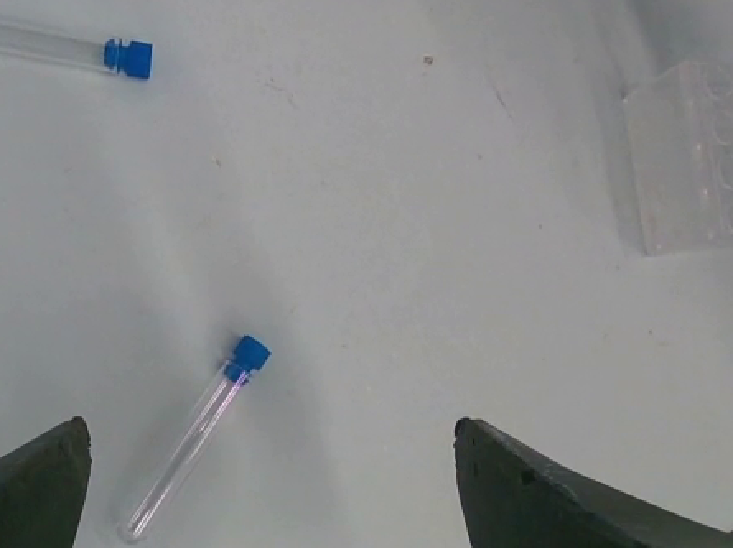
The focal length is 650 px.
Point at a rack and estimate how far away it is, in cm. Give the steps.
Pixel: (717, 163)
Opposite edges: (710, 62), (729, 244)
Apparent span = √((729 − 710)² + (244 − 62)²) = 183 px
Real span ≈ 8.3 cm
Distance = focal length × real span / apparent span = 650 × 8.3 / 183 = 29.5 cm
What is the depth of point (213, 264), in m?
0.249
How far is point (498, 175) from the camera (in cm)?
27.9
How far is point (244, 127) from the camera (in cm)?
25.5
